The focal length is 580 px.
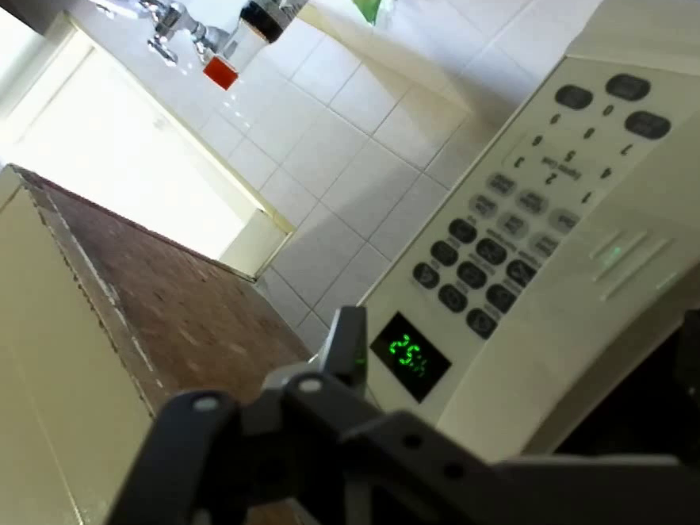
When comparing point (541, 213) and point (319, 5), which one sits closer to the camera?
point (541, 213)

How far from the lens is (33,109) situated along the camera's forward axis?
147.1cm

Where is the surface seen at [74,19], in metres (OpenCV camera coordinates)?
(-0.645, -0.574, 1.454)

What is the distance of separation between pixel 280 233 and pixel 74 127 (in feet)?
2.61

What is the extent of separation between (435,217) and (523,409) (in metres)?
0.11

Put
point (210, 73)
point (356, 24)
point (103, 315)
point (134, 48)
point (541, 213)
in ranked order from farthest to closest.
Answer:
point (134, 48) > point (356, 24) > point (210, 73) > point (103, 315) > point (541, 213)

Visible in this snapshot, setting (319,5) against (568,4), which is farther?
(319,5)

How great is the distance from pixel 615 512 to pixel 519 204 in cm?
16.0

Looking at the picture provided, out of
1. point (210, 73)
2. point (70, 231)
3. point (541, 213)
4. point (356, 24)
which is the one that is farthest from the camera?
point (356, 24)

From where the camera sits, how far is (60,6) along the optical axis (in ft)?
4.91

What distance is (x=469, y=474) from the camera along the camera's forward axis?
0.08 m

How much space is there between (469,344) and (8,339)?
15.53 inches

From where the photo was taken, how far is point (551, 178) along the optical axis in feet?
0.73

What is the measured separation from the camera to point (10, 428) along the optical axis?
0.43 meters

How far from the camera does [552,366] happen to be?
16.7 centimetres

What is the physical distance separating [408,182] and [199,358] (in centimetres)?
35.0

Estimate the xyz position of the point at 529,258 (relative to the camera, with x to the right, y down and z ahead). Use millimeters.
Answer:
(68, -2, 214)

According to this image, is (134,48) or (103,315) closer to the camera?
(103,315)

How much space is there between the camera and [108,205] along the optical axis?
117.7 cm

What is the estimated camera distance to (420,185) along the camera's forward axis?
700 millimetres

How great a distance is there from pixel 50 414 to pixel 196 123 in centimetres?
70.2

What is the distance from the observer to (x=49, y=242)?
1.584 ft

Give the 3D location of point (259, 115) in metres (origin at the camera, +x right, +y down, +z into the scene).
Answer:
(-0.138, -0.229, 0.927)
